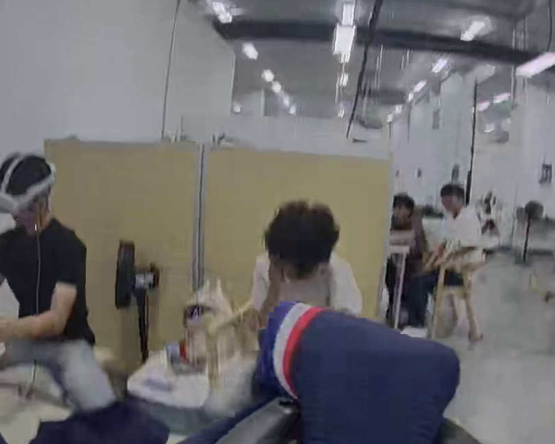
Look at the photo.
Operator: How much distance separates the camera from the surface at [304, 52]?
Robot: 6.721 metres
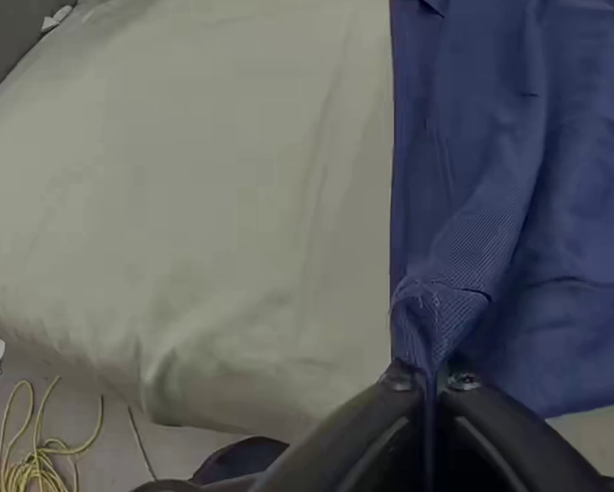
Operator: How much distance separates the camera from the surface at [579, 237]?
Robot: 0.148 metres
